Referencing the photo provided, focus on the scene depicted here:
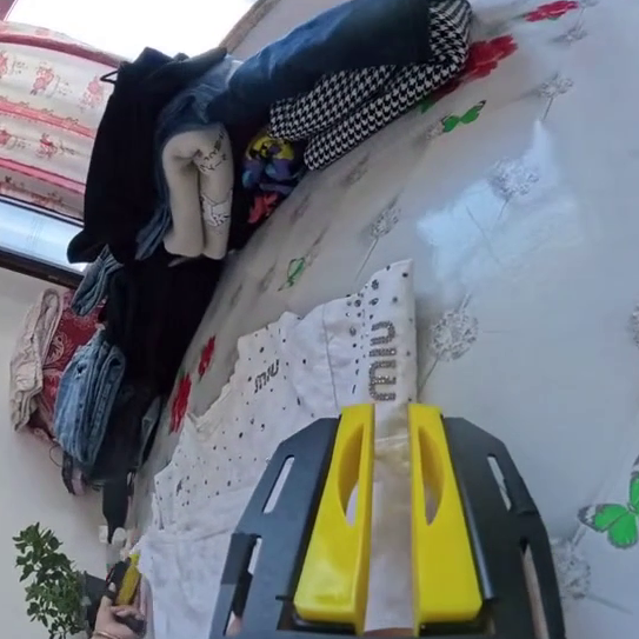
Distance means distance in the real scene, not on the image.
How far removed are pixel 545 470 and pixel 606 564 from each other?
0.173 ft

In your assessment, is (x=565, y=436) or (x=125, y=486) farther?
(x=125, y=486)

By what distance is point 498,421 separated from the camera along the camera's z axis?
0.487 ft

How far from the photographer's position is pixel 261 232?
0.666 metres

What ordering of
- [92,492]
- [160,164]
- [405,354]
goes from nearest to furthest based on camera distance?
[405,354] → [160,164] → [92,492]

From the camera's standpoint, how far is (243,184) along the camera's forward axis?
2.031 ft

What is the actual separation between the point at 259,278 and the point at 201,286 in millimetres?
300

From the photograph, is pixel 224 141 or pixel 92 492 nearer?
pixel 224 141

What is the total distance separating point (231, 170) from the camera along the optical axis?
564mm

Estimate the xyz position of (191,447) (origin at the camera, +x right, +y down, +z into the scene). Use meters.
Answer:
(-0.233, 0.211, 0.538)

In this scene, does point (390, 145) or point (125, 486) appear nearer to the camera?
point (390, 145)

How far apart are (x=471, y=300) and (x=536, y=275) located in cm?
4.4

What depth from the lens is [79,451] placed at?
0.715 metres

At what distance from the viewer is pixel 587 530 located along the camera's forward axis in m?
0.089

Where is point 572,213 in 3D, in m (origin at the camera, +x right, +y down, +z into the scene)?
(0.145, -0.074, 0.162)

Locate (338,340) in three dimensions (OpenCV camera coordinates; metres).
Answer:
(0.015, 0.018, 0.280)

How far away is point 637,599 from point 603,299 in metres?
0.141

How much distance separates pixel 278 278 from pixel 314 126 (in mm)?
231

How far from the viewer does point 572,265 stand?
0.494 ft

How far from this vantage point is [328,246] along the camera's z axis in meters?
0.391

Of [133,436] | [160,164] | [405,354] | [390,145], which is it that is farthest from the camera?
[133,436]

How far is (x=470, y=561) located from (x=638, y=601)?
0.350ft

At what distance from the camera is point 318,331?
1.003 ft
